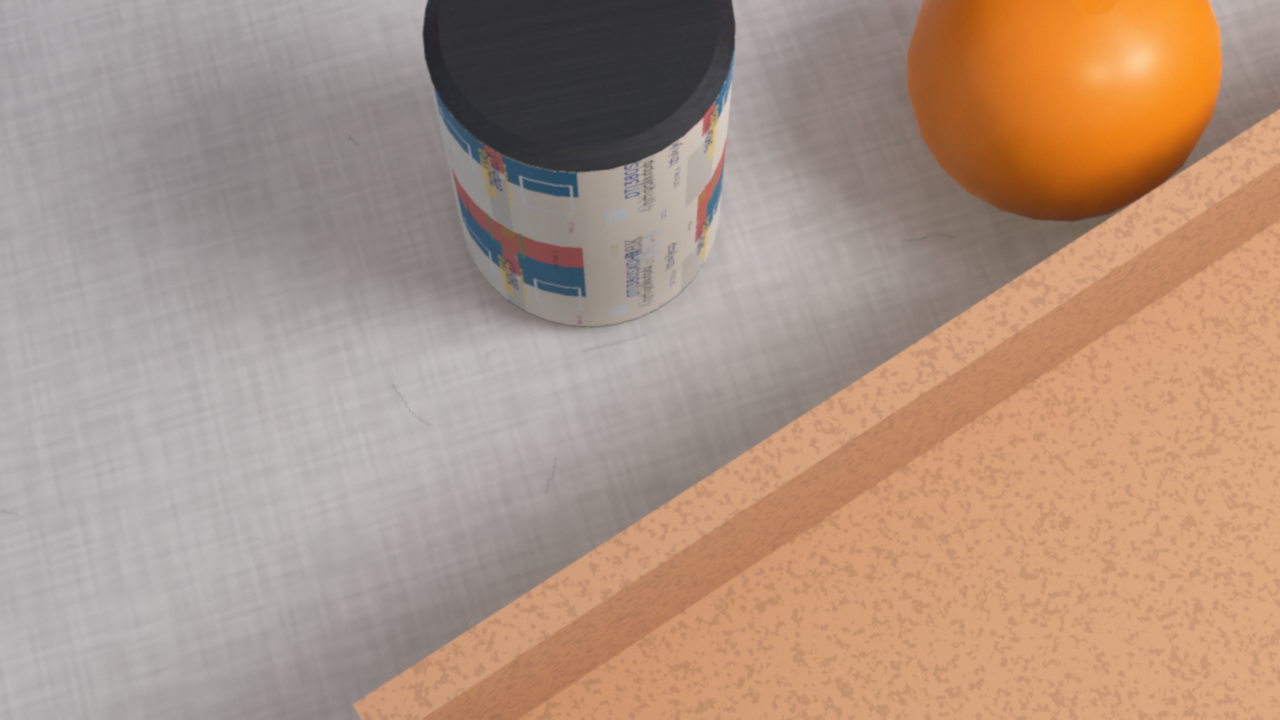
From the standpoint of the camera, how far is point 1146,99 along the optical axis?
1.583 ft

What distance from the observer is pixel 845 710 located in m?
0.49

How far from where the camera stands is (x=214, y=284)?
539 millimetres

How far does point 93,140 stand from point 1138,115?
0.30 metres

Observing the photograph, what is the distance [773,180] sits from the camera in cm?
55.0

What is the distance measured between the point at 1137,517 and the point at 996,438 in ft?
0.14

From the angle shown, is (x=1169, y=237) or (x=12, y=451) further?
(x=12, y=451)

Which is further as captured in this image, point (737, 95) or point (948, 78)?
point (737, 95)

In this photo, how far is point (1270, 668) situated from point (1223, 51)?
0.18 meters

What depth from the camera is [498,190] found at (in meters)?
0.46

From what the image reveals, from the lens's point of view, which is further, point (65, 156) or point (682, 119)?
point (65, 156)

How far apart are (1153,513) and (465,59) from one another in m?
0.22

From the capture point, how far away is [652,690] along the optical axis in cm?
49.7

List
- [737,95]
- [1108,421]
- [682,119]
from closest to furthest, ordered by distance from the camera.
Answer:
[682,119]
[1108,421]
[737,95]

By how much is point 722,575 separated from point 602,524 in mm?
40

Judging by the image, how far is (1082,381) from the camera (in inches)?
20.71

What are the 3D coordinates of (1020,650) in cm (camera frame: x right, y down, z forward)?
(10.1, 7.7, 50.1)

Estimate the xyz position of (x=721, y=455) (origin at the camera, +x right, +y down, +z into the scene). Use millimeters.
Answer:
(23, 26, 522)

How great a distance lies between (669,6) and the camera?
444 mm

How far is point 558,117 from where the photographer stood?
0.43 m

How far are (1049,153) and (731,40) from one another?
0.320 feet

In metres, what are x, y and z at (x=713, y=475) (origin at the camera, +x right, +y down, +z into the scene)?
(0.017, 0.027, 0.442)

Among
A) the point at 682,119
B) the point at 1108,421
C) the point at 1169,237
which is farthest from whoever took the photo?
the point at 1108,421
